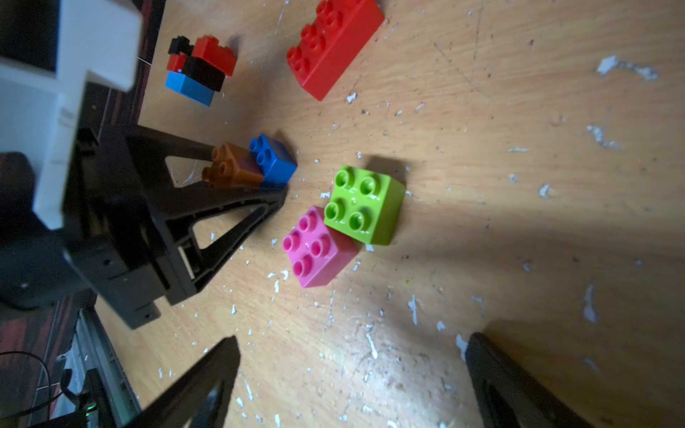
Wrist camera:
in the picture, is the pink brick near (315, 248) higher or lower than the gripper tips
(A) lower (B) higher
B
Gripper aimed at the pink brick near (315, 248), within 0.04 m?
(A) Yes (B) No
A
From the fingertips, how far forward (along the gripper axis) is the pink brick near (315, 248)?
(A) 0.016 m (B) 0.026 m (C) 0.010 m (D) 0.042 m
D
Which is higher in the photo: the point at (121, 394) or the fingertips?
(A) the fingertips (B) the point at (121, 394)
A
